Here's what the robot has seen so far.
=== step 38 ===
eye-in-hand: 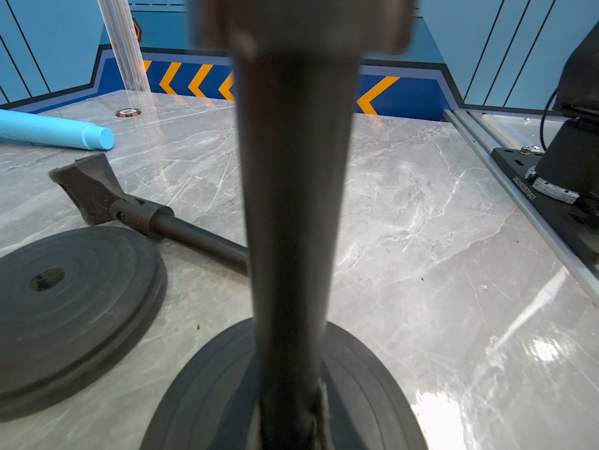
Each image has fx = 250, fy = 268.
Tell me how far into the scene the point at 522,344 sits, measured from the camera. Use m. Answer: Its depth is about 0.151 metres.
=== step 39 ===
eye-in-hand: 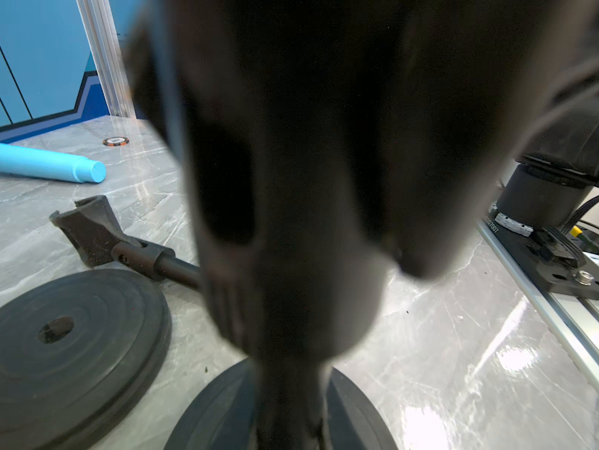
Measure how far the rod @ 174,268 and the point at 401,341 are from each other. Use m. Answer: Straight line: 0.173 metres.
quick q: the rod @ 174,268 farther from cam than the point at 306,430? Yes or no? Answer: Yes
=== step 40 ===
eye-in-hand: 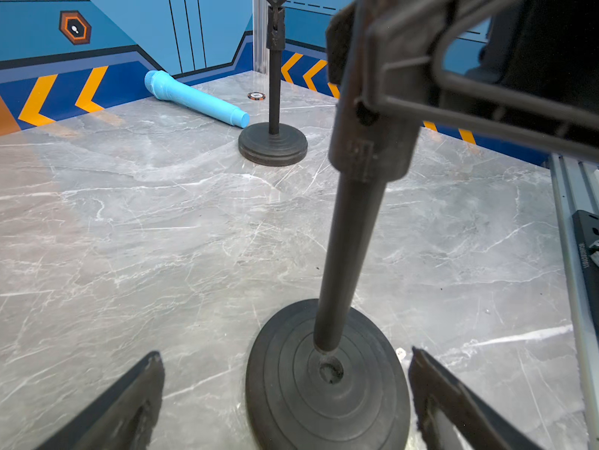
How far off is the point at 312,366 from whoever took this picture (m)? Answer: It's roughly 0.176 metres from the lens.
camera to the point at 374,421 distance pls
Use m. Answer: About 0.163 metres.
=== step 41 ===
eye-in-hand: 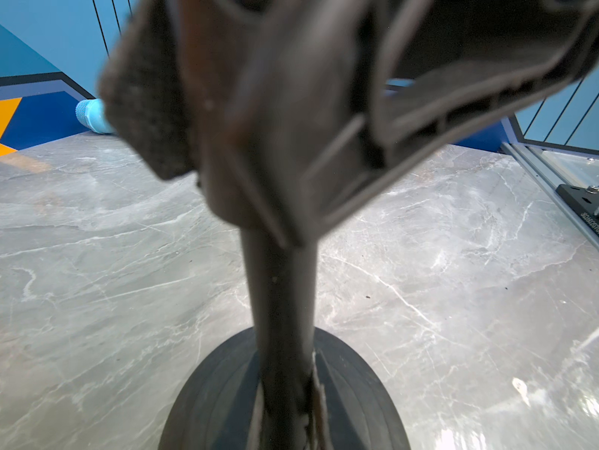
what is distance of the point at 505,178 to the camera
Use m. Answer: 0.406 metres or so.
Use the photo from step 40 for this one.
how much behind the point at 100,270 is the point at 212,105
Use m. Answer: Something like 0.217 metres.
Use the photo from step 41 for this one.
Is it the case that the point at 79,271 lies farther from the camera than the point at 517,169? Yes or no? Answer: No
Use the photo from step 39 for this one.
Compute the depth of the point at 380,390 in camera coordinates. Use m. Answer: It's about 0.155 metres away.
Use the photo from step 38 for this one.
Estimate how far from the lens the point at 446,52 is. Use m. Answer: Roughly 0.477 metres from the viewpoint.
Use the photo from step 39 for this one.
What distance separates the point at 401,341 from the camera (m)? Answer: It's roughly 0.183 metres from the lens.
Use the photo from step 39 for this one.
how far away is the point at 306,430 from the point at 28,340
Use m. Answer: 0.165 metres or so.
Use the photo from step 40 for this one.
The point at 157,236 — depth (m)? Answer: The camera is 0.258 metres from the point at 157,236.
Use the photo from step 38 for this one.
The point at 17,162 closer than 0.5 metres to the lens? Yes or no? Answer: Yes
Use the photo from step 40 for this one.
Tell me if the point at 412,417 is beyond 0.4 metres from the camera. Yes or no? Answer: No
